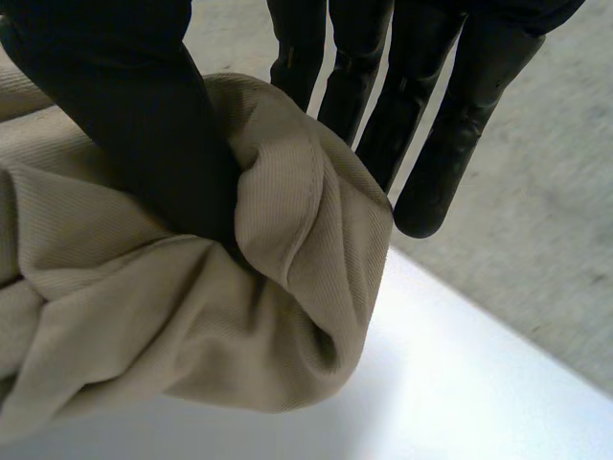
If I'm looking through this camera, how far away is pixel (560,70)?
42.2 cm

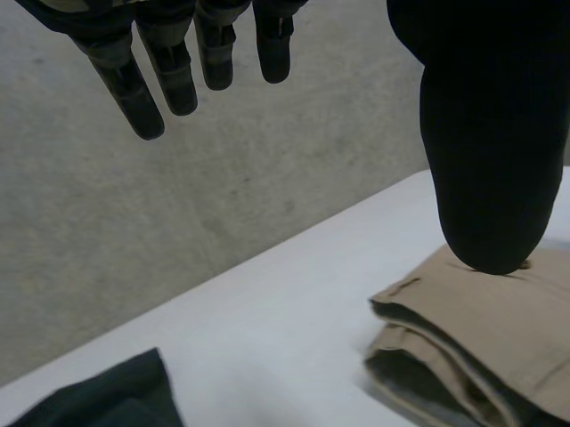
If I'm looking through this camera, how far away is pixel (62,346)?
64.8 cm

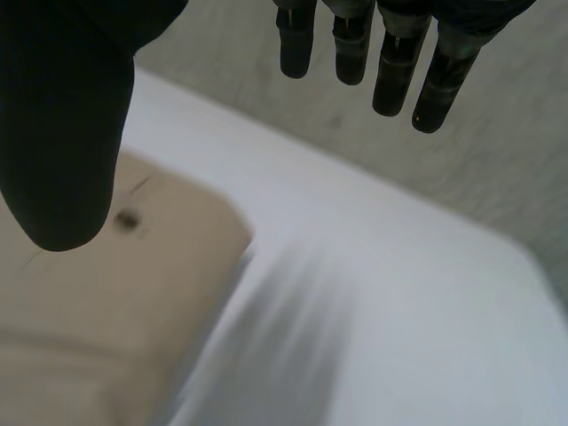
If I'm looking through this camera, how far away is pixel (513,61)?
56.6 cm

